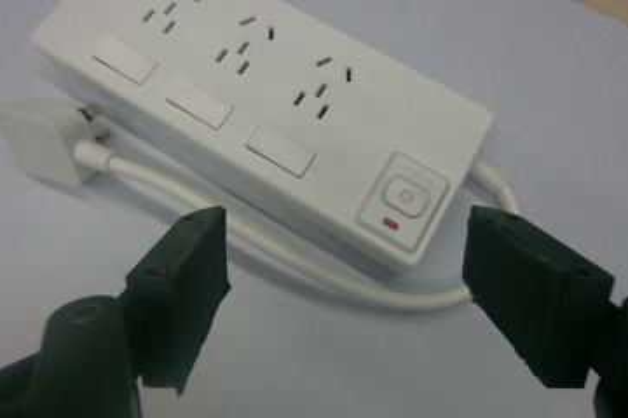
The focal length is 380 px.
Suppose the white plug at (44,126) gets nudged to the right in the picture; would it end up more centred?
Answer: yes
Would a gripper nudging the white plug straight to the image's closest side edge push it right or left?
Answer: left
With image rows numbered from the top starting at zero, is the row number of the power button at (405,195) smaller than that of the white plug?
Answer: no
